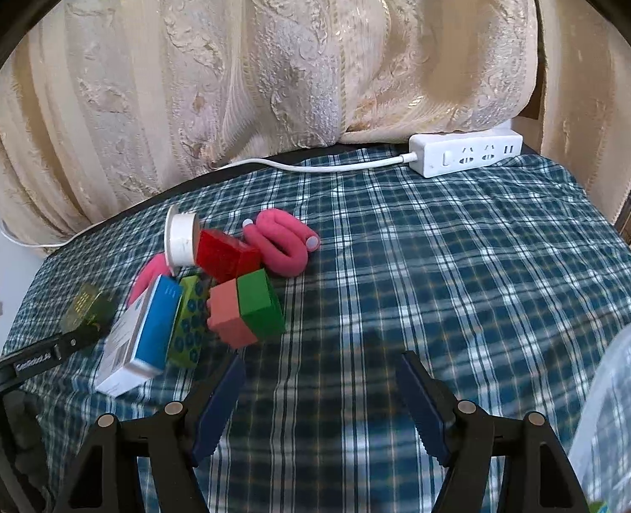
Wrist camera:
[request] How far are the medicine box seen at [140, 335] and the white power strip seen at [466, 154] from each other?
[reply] My estimate is 34.6 centimetres.
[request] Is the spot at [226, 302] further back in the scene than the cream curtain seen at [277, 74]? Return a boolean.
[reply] false
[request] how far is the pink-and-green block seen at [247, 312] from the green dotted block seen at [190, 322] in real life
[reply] approx 5.0 centimetres
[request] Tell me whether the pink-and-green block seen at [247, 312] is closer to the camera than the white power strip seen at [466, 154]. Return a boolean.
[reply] true
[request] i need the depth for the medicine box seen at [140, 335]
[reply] Roughly 11.2 centimetres.
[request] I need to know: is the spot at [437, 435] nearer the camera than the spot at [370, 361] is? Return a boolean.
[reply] true
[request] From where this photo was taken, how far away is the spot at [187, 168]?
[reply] Roughly 37.5 centimetres from the viewpoint.
